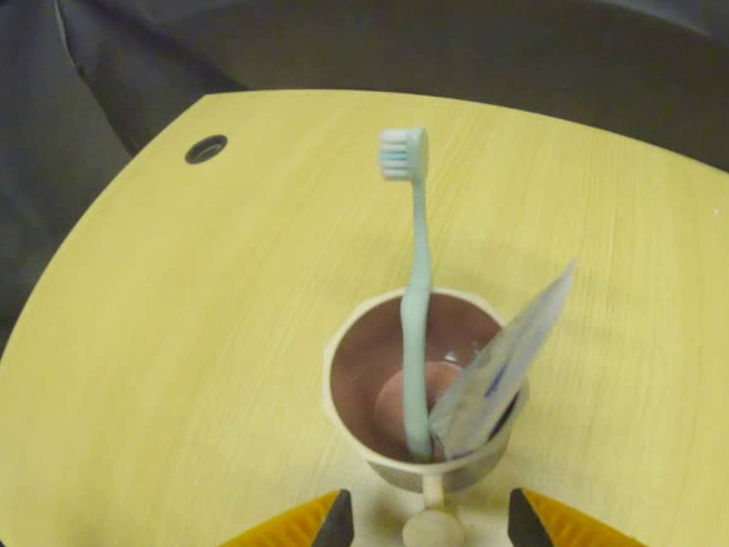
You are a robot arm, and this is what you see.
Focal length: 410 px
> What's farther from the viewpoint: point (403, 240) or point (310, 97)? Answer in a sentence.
That's point (310, 97).
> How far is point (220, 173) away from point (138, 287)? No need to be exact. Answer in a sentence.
My estimate is 13 centimetres.
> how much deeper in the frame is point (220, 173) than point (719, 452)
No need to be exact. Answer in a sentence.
Depth difference is 20 centimetres.
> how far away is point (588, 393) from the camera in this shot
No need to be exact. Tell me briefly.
Depth: 17 centimetres.
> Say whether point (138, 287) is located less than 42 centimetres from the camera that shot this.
yes
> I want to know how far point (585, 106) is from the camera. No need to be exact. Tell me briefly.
29 centimetres, roughly.
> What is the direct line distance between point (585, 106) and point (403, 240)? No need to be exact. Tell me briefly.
Straight line: 22 centimetres.
